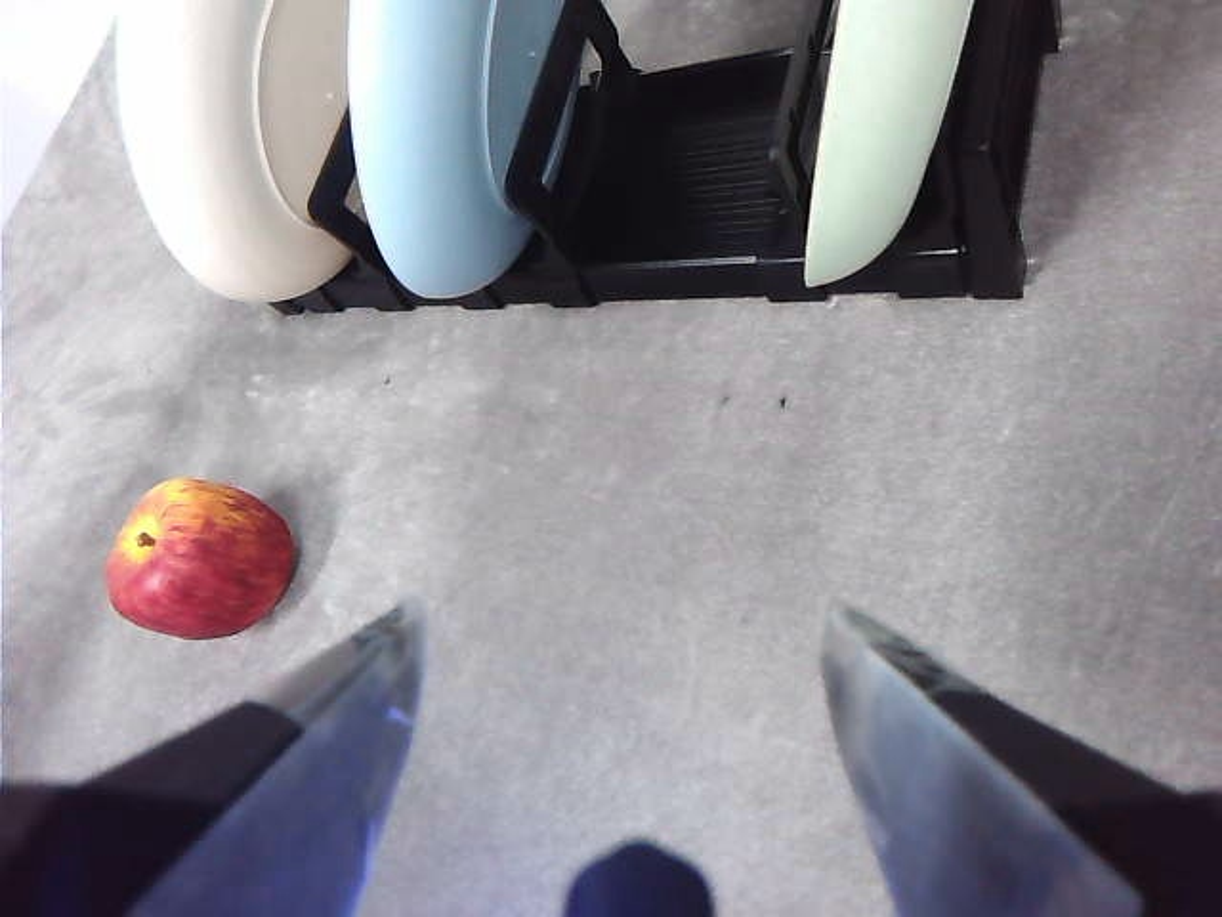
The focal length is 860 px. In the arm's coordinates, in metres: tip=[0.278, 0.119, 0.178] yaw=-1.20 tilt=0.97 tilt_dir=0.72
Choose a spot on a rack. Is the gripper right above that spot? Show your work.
Rack: pixel (699, 190)
Going straight down, the gripper lands at: (867, 785)
Gap right in the picture ≈ -0.036 m
Gap up in the picture ≈ 0.249 m
Picture right, in the arm's axes = (cos(yaw), sin(yaw)) = (cos(-1.20), sin(-1.20)) = (0.362, -0.932)
Picture up, in the arm's axes = (-sin(yaw), cos(yaw)) = (0.932, 0.362)
Move = gap right × picture right + gap up × picture up = -0.036 × (0.362, -0.932) + 0.249 × (0.932, 0.362) = (0.219, 0.124) m
Goal = tip + move = (0.278, 0.119) + (0.219, 0.124) = (0.497, 0.243) m
Length of the move = √(0.219² + 0.124²) = 0.252 m
Lined up (within 0.02 m)? 0.252 ≥ 0.02, so no
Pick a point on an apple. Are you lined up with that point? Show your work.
Apple: pixel (197, 558)
Going straight down, the gripper lands at: (867, 785)
Gap right in the picture ≈ -0.261 m
Gap up in the picture ≈ 0.101 m
Picture right, in the arm's axes = (cos(yaw), sin(yaw)) = (cos(-1.20), sin(-1.20)) = (0.362, -0.932)
Picture up, in the arm's axes = (-sin(yaw), cos(yaw)) = (0.932, 0.362)
Move = gap right × picture right + gap up × picture up = -0.261 × (0.362, -0.932) + 0.101 × (0.932, 0.362) = (0.000, 0.280) m
Goal = tip + move = (0.278, 0.119) + (0.000, 0.280) = (0.278, 0.399) m
Length of the move = √(0.000² + 0.280²) = 0.280 m
Lined up (within 0.02 m)? 0.280 ≥ 0.02, so no
